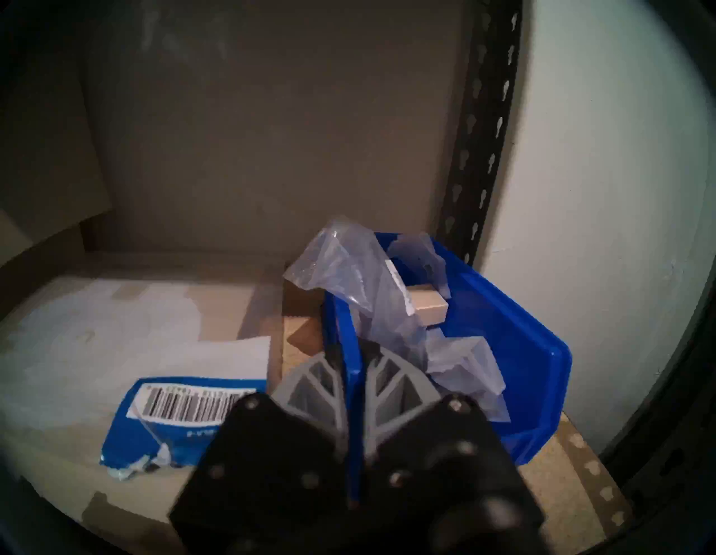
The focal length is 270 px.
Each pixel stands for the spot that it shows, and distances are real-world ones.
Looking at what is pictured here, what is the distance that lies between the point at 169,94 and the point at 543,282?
553 millimetres

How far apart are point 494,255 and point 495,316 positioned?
0.819 feet

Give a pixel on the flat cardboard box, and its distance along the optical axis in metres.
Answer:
[116, 329], 0.135 metres

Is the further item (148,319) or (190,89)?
(190,89)

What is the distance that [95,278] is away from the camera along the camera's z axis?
182 millimetres

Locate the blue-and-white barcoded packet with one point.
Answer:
[173, 427]

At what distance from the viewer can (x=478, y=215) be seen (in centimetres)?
30.0

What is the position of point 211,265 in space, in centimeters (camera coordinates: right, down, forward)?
(-12.4, -0.9, 22.6)

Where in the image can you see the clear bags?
(348, 263)

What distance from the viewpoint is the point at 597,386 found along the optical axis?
22.05 inches

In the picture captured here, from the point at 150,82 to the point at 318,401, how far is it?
35.0cm

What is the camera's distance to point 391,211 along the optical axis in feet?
1.071

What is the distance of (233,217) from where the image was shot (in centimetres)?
30.8

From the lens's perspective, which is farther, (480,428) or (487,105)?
(487,105)

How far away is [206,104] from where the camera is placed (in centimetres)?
25.3

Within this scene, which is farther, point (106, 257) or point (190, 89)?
point (190, 89)

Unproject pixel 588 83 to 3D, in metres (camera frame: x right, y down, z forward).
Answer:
(0.308, -0.256, 0.277)

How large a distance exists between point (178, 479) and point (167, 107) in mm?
331

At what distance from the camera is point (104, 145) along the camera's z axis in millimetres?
249

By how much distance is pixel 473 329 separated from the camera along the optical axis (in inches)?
6.71

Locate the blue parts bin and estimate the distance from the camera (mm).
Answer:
(516, 348), 137 mm
